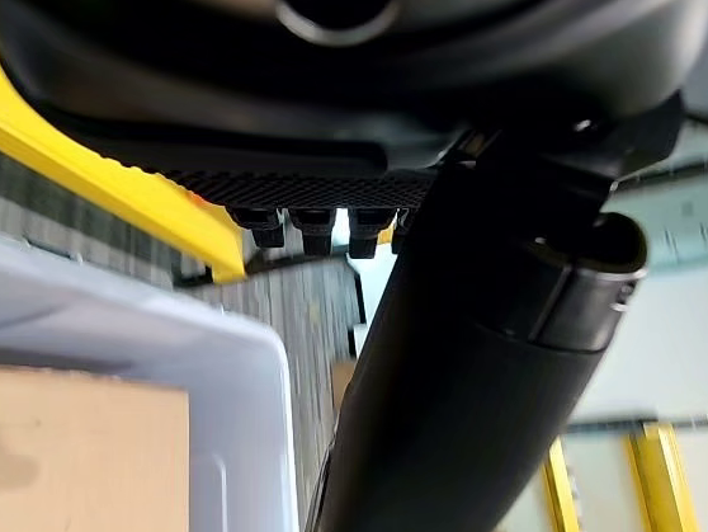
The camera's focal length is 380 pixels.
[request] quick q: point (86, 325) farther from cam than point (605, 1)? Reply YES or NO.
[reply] YES
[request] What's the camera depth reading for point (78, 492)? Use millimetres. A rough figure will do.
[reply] 261 mm
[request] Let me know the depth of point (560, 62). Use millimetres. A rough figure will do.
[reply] 45 mm
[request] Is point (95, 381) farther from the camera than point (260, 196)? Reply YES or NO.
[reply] YES
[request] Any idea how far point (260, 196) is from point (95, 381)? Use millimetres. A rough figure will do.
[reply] 284 mm
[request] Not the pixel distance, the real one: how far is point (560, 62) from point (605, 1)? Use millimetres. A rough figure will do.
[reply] 7 mm
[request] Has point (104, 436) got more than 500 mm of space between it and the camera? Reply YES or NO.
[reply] NO
